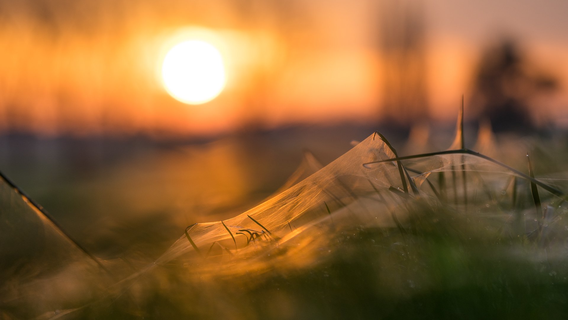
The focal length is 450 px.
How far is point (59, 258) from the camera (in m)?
0.260
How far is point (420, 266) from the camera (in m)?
0.209
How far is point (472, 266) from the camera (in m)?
0.210
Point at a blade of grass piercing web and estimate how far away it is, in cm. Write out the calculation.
Position in the image: (535, 191)
Opposite edges: (526, 152), (540, 217)
Size in the image = sqrt((540 - 526)^2 + (217 - 152)^2) = 66 px
True size: about 3.5 cm
Distance from the camera = focal length * true size / size in the image = 450 * 3.5 / 66 = 23.9 cm
